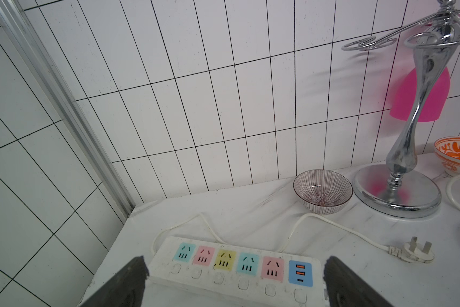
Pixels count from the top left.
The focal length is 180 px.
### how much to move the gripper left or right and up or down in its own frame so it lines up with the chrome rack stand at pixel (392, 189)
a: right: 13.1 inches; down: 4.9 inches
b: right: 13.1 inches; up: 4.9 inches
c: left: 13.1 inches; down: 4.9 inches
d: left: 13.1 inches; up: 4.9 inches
a

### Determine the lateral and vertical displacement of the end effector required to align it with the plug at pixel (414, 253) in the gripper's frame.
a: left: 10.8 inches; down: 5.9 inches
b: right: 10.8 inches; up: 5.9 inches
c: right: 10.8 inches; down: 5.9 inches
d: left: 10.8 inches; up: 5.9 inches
c

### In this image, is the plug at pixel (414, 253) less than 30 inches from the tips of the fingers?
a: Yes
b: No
a

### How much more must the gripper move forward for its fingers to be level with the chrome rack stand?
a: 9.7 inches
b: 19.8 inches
a

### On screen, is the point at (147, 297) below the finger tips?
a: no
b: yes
b

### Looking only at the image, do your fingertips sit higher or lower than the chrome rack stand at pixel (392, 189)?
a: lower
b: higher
a

